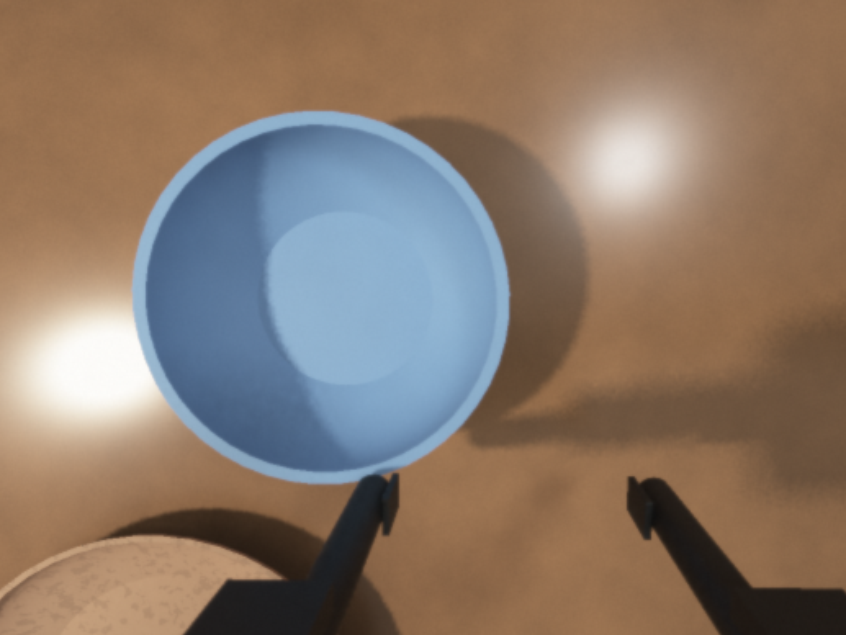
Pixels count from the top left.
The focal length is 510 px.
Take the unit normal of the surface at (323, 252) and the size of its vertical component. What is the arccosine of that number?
0 degrees
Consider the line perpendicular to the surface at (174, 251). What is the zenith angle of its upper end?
75 degrees
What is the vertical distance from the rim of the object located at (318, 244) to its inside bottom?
3.4 centimetres
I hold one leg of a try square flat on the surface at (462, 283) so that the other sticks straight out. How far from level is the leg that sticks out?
45 degrees
